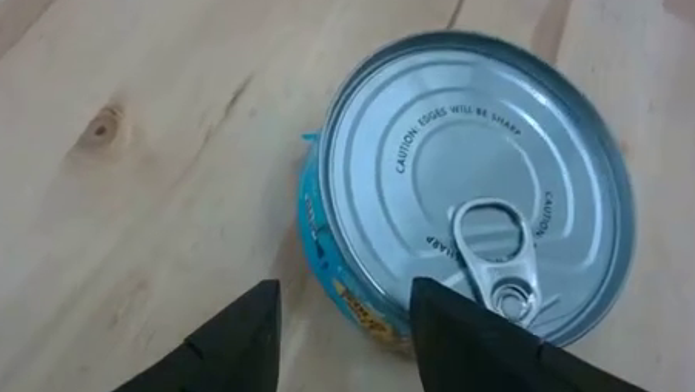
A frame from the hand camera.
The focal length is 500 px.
How far is the surface at (x=318, y=50) to the surface at (x=278, y=250)? (Unit: centimeters) No need to be exact. Answer: 7 cm
Which has more distance from the camera: the surface at (x=298, y=332) or the surface at (x=671, y=77)? Answer: the surface at (x=671, y=77)
For the surface at (x=419, y=141) and the surface at (x=318, y=50), whose distance to the camera is larger? Answer: the surface at (x=318, y=50)
what depth is the surface at (x=278, y=250) at
(Unit: centimeters) No need to be exact. Answer: 14 cm
